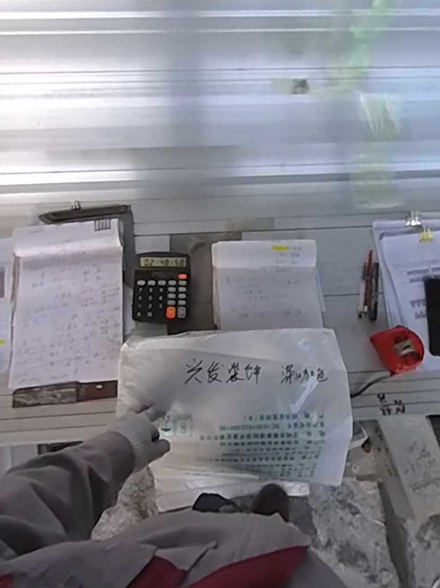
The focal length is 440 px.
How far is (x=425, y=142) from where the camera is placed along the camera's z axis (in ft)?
3.392

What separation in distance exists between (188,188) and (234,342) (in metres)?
0.396

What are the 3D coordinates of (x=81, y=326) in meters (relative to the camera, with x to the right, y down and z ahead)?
(-0.275, 0.063, 0.888)

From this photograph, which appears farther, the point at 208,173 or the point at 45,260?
the point at 208,173

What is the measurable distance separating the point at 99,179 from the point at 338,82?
71.4cm

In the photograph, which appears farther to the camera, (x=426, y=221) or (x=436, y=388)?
(x=426, y=221)

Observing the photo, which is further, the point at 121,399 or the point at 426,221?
the point at 426,221

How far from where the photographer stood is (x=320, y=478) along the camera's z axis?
95.2cm

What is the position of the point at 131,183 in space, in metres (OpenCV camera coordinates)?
(-0.211, -0.265, 1.037)

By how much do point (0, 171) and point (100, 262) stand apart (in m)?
0.360

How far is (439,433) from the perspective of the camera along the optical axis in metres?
0.958

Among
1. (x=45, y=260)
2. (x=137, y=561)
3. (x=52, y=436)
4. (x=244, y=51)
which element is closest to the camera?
(x=137, y=561)

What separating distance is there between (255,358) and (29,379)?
43.0cm

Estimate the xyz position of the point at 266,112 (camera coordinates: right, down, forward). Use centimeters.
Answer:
(11.6, -45.7, 107.2)

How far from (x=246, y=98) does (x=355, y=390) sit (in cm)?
74.8

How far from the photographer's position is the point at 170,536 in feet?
1.324

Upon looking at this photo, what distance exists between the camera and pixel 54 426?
836mm

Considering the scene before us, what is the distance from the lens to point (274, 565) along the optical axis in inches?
12.80

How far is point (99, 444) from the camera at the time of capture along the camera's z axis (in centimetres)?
65.1

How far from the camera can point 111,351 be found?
0.881 metres

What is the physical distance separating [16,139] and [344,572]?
1.425m

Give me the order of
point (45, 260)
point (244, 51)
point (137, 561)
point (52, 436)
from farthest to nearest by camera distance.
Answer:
point (244, 51) → point (45, 260) → point (52, 436) → point (137, 561)

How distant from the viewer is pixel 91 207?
3.269ft
